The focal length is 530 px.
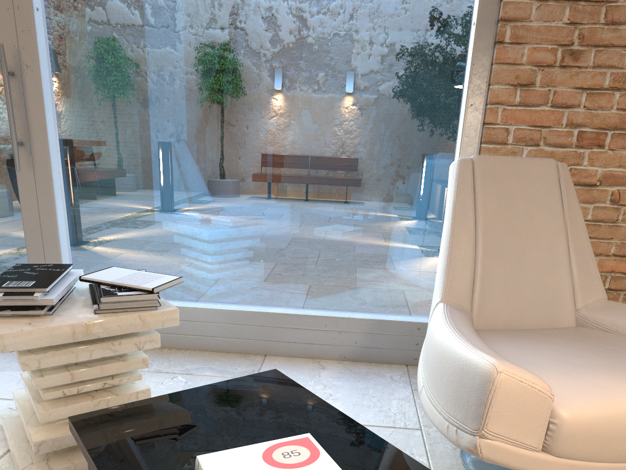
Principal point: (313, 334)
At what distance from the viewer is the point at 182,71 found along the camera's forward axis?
2.31 meters

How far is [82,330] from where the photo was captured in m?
1.51

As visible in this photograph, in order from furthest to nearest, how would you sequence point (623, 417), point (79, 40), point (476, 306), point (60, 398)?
point (79, 40), point (476, 306), point (60, 398), point (623, 417)

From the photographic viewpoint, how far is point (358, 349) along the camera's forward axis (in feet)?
8.56

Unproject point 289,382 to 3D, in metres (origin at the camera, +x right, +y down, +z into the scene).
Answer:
(-0.07, 0.14, 1.55)

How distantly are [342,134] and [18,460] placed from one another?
1.78 meters

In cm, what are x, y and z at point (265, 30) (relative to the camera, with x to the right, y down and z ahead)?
(-20, -127, 224)

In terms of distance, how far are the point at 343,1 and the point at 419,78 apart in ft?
1.42

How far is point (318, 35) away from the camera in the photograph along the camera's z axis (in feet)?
7.31

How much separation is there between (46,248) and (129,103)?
0.79 meters

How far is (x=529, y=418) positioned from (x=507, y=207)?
36.9 inches

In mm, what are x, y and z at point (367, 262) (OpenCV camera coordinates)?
(260, -342, 2528)

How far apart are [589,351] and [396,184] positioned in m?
1.15

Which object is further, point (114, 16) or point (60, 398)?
point (114, 16)

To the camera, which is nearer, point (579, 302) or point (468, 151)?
point (579, 302)

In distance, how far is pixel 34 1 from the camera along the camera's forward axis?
2225 millimetres

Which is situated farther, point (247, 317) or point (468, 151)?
point (247, 317)

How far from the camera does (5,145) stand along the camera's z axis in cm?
248

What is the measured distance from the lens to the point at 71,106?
7.86ft

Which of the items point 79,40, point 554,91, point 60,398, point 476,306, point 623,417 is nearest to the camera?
point 623,417

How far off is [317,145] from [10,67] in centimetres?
137

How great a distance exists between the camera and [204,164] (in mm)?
2436

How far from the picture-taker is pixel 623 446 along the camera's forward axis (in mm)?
1351
